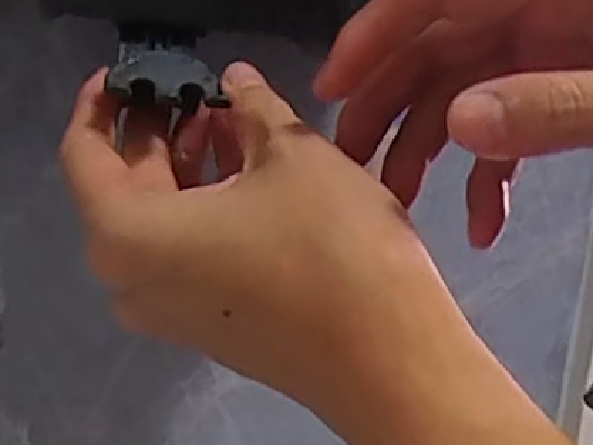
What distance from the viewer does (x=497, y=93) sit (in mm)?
196

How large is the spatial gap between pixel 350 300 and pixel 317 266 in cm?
1.1

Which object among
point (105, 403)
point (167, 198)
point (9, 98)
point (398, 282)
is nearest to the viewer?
point (398, 282)

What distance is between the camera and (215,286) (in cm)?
20.1

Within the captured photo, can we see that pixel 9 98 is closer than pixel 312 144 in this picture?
No

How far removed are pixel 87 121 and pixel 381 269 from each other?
109mm

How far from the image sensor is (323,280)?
0.633 feet

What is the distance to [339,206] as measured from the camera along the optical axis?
8.07 inches

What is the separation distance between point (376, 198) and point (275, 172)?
0.027 meters

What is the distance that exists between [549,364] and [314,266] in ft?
1.101

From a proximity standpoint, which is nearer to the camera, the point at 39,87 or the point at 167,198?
the point at 167,198

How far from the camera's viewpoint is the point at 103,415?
0.409 meters

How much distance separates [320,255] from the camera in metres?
0.195

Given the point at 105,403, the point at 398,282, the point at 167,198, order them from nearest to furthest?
the point at 398,282, the point at 167,198, the point at 105,403

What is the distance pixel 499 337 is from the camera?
475 mm

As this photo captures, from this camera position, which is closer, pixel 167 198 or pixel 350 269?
pixel 350 269

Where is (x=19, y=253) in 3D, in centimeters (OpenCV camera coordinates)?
(-12.6, 1.4, 37.3)

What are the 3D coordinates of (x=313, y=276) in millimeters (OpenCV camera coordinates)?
(4, 13, 194)

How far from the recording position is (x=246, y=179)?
0.220 metres

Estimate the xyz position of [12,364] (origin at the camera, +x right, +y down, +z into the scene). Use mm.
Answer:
(-133, 66, 388)

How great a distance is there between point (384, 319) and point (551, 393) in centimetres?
34.1

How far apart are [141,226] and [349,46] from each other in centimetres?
7.2

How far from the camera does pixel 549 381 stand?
489 millimetres
